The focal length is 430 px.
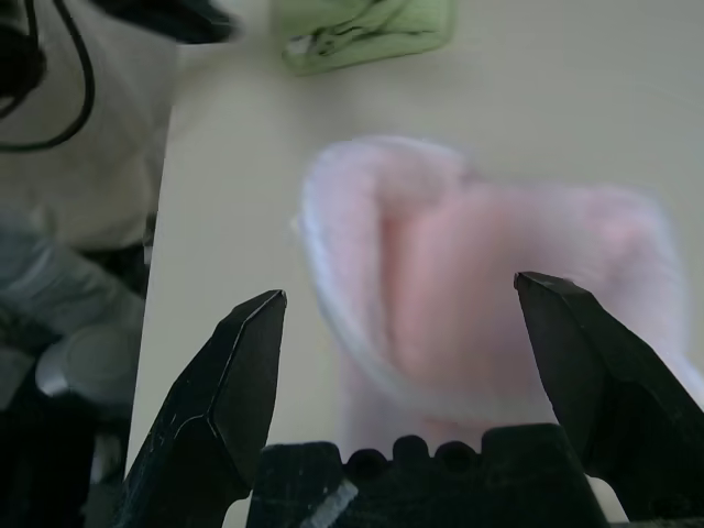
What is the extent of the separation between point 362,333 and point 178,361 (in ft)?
0.314

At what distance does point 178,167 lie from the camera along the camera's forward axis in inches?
12.19

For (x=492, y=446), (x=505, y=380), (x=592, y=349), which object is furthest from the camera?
(x=505, y=380)

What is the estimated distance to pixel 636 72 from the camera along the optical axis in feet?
1.055

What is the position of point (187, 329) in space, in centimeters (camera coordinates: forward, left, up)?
(23.2, 8.5, -3.5)

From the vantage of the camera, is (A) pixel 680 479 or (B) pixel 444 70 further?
(B) pixel 444 70

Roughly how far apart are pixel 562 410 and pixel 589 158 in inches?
9.09

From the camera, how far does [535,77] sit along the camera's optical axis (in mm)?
330

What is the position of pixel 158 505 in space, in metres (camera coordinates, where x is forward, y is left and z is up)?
(0.065, 0.028, -0.036)

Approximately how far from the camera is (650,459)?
7.1 centimetres

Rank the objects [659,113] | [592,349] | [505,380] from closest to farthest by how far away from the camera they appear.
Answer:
[592,349], [505,380], [659,113]

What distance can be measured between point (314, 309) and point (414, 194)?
0.086 metres

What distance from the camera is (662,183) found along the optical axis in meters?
0.258

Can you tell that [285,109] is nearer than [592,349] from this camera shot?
No

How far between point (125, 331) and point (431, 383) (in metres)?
0.345

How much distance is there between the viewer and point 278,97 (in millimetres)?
347

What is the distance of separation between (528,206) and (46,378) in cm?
41.9

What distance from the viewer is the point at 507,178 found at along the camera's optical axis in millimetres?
272

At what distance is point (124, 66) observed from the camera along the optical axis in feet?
2.531

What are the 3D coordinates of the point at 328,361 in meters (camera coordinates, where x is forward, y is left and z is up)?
(0.211, 0.009, -0.047)

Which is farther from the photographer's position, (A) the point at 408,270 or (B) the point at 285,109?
(B) the point at 285,109

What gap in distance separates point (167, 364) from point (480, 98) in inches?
10.95

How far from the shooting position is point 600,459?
0.083 meters
